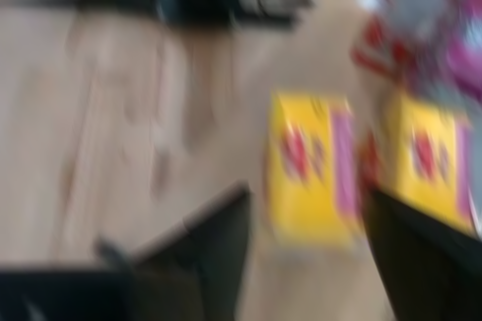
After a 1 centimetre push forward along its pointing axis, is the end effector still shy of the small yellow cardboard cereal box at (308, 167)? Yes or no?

yes

